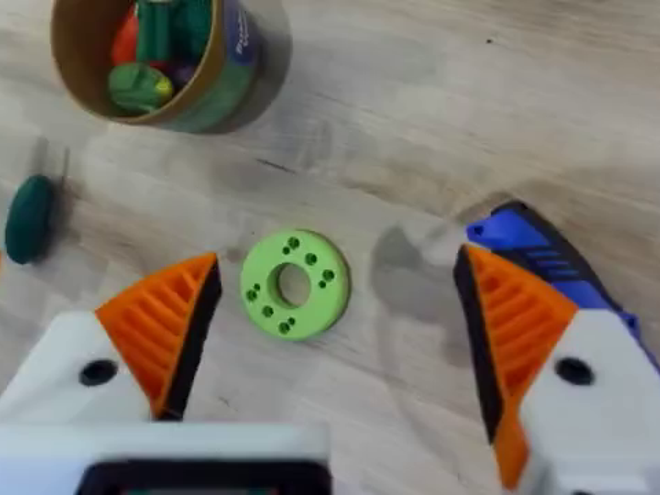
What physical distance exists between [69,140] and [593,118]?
0.459 m

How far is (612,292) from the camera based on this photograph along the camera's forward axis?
1.153 feet

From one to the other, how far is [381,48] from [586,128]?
6.35 inches

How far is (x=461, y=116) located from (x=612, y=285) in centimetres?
16.0

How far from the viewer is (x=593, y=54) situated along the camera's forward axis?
1.144 ft

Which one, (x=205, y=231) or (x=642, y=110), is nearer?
(x=642, y=110)

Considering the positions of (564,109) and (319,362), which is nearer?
(564,109)

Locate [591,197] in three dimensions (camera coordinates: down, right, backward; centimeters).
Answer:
(-3.5, 18.2, -35.3)

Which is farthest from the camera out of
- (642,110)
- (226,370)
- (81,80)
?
(226,370)

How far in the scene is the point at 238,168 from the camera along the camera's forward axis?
1.421 feet

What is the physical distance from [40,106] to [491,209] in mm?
442

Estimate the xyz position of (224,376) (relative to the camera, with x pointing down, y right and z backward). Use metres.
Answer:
(0.114, -0.093, -0.446)

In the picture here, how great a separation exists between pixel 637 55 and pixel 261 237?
0.305 m

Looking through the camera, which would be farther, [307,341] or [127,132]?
[127,132]

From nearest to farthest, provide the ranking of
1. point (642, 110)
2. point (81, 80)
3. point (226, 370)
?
1. point (642, 110)
2. point (81, 80)
3. point (226, 370)

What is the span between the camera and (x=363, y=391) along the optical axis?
0.408 meters

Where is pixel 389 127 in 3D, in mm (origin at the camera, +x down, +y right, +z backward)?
(-94, 47, -393)

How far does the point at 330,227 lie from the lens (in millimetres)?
410

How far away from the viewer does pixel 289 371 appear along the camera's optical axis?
16.79 inches

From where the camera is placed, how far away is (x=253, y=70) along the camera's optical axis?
15.43 inches

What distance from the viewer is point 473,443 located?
38.3 cm

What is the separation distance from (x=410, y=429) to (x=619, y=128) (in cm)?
26.7

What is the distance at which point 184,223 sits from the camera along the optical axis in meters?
0.451
